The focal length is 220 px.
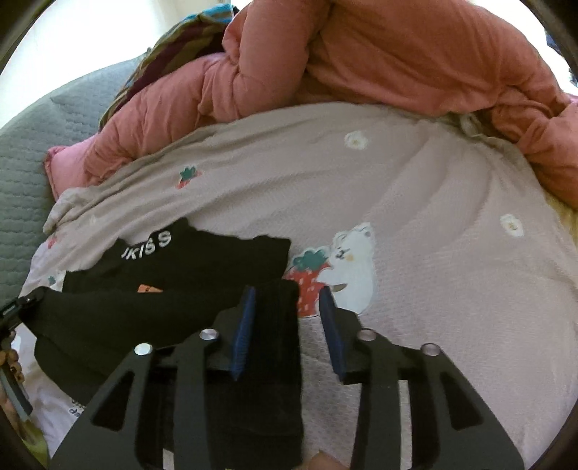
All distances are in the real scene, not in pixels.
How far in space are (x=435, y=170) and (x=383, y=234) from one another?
0.430 ft

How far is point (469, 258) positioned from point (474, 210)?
6.8 centimetres

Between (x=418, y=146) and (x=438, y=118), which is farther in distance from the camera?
(x=438, y=118)

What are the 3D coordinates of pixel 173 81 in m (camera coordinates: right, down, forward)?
(-0.254, -0.349, 0.354)

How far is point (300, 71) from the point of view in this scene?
33.6 cm

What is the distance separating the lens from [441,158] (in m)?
0.233

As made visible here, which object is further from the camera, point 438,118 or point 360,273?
point 438,118

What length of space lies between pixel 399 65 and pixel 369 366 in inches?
15.95

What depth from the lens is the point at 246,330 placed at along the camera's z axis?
84mm

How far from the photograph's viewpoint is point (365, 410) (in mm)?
45

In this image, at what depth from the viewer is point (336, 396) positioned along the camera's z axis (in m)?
0.117

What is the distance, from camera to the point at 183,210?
282mm

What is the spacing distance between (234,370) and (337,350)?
3.7 centimetres

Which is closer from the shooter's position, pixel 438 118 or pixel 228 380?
pixel 228 380

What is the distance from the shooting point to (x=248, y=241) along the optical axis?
218mm

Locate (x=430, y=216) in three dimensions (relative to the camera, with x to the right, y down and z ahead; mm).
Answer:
(142, -21, 186)

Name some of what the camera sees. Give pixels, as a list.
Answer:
- bunched salmon-pink quilted duvet (397, 61)

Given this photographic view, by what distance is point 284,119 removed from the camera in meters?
0.358
